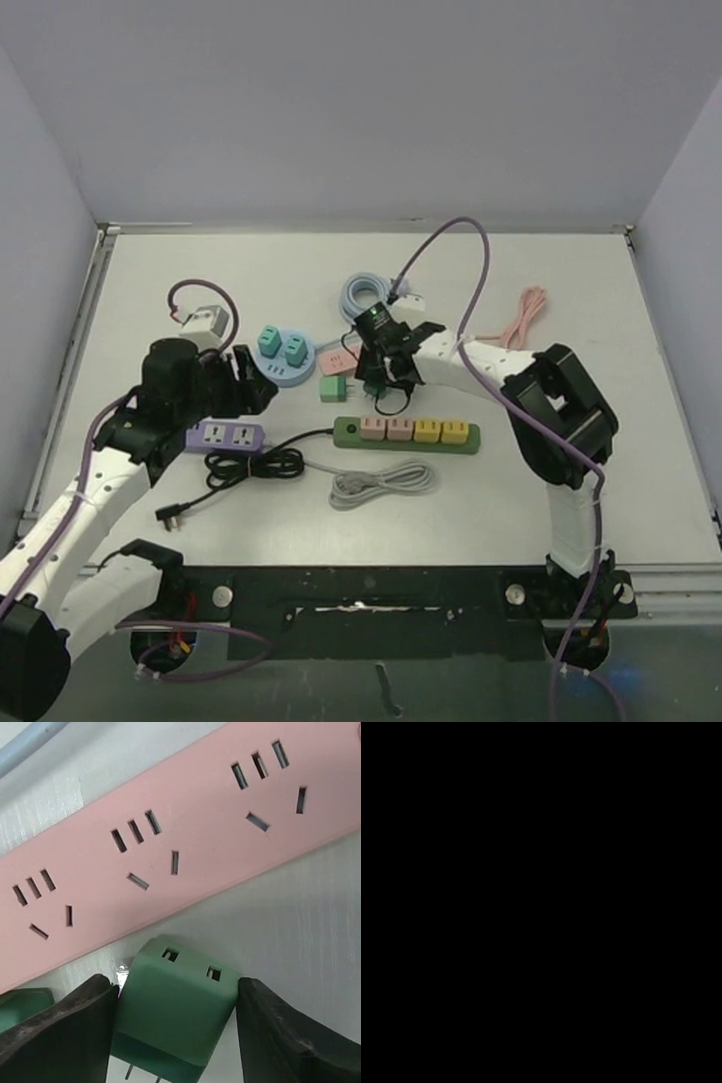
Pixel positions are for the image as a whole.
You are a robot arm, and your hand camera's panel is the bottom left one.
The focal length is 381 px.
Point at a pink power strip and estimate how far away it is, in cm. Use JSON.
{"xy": [166, 844], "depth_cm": 12.0}
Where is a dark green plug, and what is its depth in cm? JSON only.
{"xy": [171, 1018], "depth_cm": 13.3}
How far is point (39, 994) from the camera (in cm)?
16.9
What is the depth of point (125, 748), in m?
0.141
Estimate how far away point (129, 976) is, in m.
0.133
